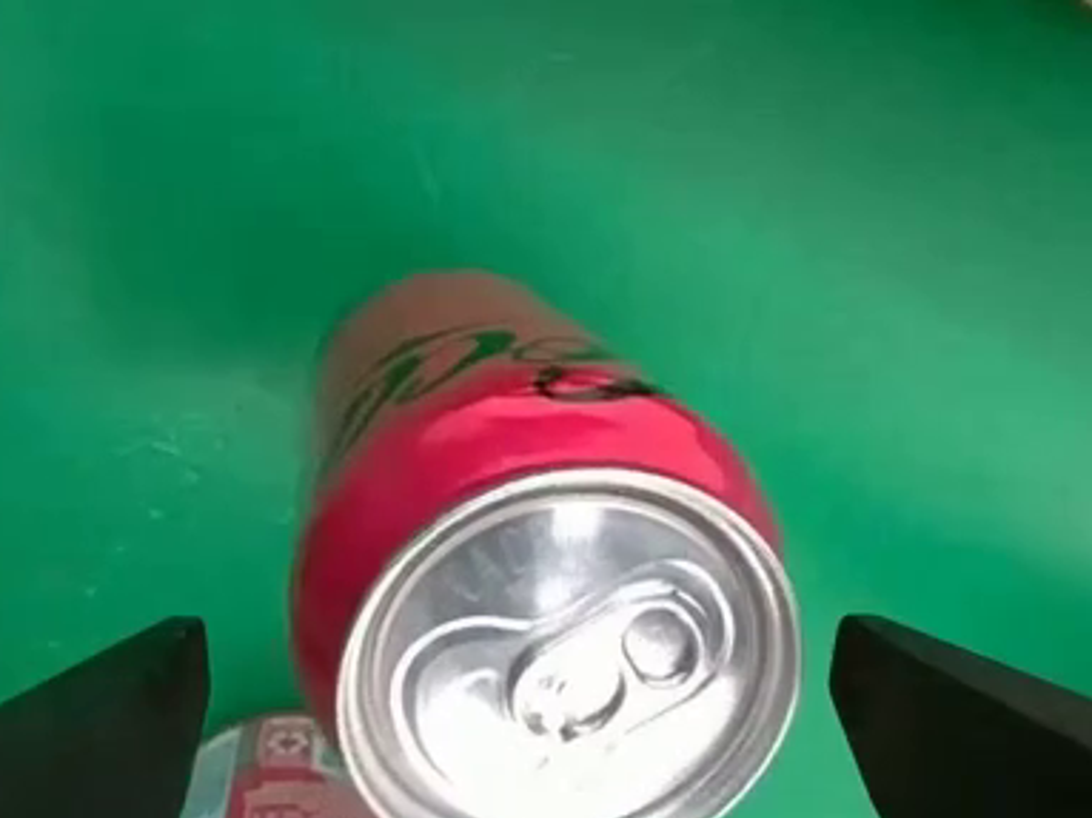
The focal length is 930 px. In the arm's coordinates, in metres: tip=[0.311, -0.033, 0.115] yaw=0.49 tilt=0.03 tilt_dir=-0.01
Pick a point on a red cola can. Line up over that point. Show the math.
Red cola can: at (565, 671)
Spot straight below the gripper: (543, 665)
Offset right in the picture ≈ 0.001 m
Offset up in the picture ≈ 0.003 m
Picture right, in the arm's axes = (cos(yaw), sin(yaw)) = (cos(0.49), sin(0.49)) = (0.882, 0.471)
Picture up, in the arm's axes = (-sin(yaw), cos(yaw)) = (-0.471, 0.882)
Move = offset right × picture right + offset up × picture up = 0.001 × (0.882, 0.471) + 0.003 × (-0.471, 0.882) = (-0.001, 0.003) m
Goal = tip + move = (0.311, -0.033) + (-0.001, 0.003) = (0.310, -0.030) m
Length of the move = √((-0.001)² + 0.003²) = 0.003 m
Already lined up (within 0.02 m)? 0.003 < 0.02, so yes
